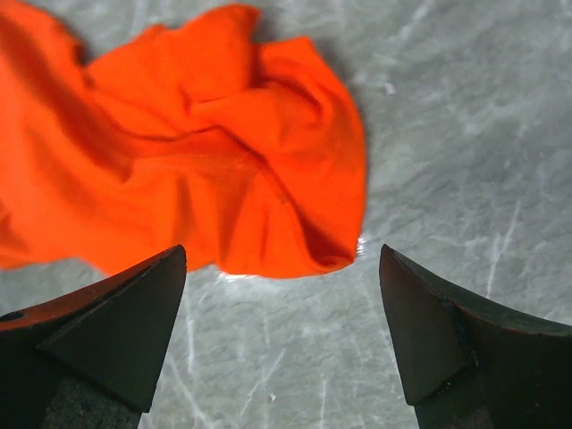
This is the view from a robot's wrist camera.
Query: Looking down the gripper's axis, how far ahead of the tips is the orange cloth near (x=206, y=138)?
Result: 10.5 centimetres
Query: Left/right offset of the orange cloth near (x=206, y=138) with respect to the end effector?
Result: left: 5.4 centimetres
